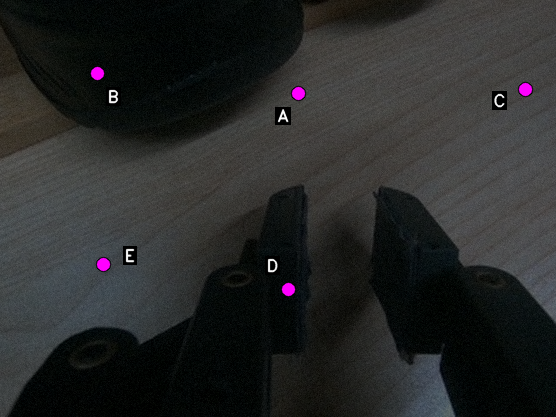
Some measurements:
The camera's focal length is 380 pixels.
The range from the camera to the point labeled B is 0.087 m.
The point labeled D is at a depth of 0.073 m.
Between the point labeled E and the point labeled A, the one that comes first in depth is the point labeled E.
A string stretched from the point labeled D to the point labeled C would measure 0.123 m.
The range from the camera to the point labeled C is 0.132 m.
